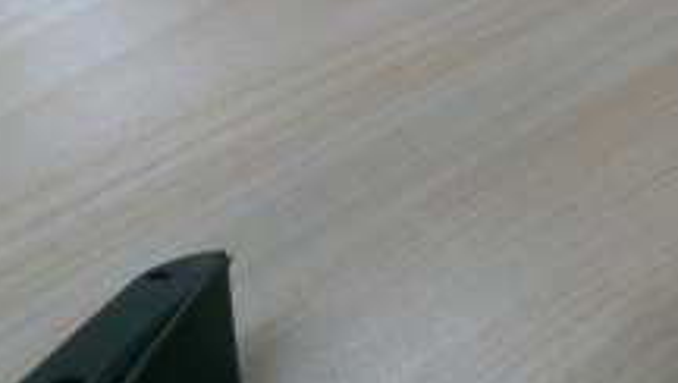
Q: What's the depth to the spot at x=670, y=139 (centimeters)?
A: 12.4 centimeters.
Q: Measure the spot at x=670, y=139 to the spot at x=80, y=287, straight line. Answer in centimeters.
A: 10.9 centimeters.
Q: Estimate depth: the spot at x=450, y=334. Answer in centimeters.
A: 10.8 centimeters.
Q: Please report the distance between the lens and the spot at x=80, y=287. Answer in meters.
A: 0.120 meters.
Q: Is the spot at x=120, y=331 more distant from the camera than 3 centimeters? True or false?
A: True.
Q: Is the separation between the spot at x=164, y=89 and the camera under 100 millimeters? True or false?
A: False.
